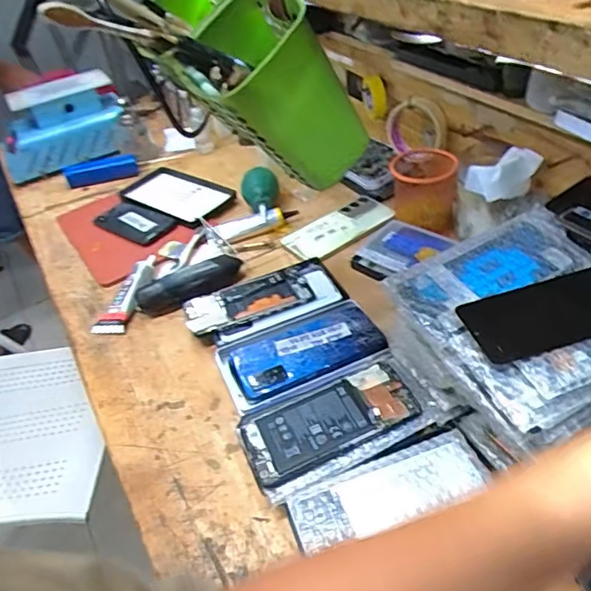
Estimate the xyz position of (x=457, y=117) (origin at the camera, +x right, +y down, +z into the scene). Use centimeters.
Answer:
(21.5, -23.7, 73.3)

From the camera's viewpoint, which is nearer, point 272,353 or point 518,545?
point 518,545

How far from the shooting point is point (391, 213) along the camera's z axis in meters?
0.776

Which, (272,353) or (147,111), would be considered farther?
(147,111)

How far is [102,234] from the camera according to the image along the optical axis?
0.823 m

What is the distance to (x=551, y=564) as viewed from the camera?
220 mm

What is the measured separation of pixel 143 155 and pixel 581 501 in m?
0.921

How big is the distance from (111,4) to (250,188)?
0.390 meters

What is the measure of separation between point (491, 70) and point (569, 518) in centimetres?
49.5

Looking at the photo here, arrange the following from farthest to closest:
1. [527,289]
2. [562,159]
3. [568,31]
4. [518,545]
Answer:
[562,159], [527,289], [518,545], [568,31]

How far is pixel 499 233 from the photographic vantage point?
507 mm

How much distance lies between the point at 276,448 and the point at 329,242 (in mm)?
352

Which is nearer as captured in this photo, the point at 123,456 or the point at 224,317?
the point at 123,456

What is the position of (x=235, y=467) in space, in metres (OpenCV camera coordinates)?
(-0.056, 0.161, 0.515)

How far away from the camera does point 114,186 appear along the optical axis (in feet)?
2.999

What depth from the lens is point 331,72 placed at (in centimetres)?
34.5

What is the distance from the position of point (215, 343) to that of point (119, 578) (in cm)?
36.0

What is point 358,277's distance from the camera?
0.706m

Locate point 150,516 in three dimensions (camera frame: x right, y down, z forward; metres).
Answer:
(-0.129, 0.196, 0.487)

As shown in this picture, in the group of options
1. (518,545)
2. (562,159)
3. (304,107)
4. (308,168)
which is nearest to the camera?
(518,545)

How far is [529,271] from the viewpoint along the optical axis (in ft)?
1.560

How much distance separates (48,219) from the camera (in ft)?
2.858

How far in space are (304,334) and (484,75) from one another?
340 mm
